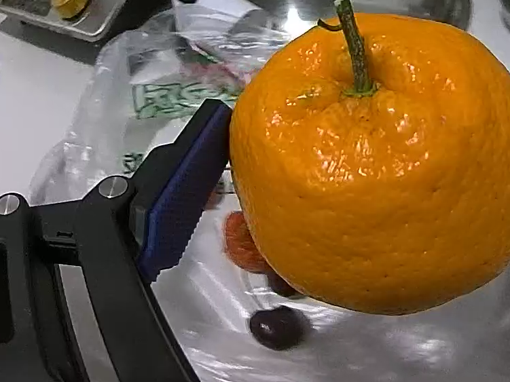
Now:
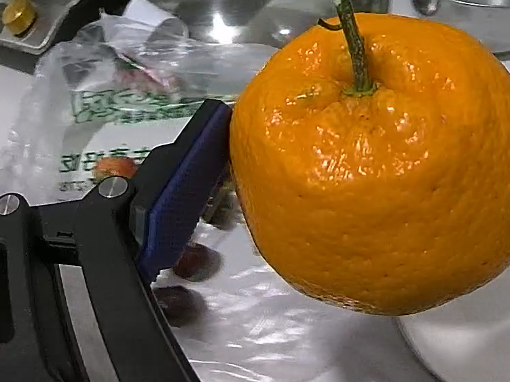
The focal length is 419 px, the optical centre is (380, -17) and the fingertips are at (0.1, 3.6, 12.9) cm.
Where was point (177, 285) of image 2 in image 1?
[274, 302]
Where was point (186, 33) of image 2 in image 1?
[270, 25]
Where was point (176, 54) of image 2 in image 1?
[261, 48]
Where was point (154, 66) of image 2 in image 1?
[234, 60]
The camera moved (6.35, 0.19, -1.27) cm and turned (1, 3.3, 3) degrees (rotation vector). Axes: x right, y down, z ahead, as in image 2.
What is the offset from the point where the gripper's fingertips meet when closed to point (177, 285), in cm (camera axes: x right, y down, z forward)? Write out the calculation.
Match in image 1: (274, 302)
Lens distortion: too large to triangulate
Depth by eye ~ 18.3 cm
Right of the camera ~ -12.4 cm
Down from the camera ~ 18.4 cm
Offset = (right, down, depth) - fingertips = (-12.4, 18.4, 18.3) - (0.1, 3.6, 12.9) = (-12.5, 14.8, 5.4) cm
Is that point where the fingertips would close? no
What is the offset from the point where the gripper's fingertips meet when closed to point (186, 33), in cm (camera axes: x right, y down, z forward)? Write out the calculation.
Match in image 1: (270, 25)
Lens distortion: too large to triangulate
Depth by eye ~ 33.2 cm
Right of the camera ~ -16.7 cm
Down from the camera ~ 4.3 cm
Offset = (right, down, depth) - fingertips = (-16.7, 4.3, 33.2) - (0.1, 3.6, 12.9) = (-16.8, 0.7, 20.3) cm
Is that point where the fingertips would close? no
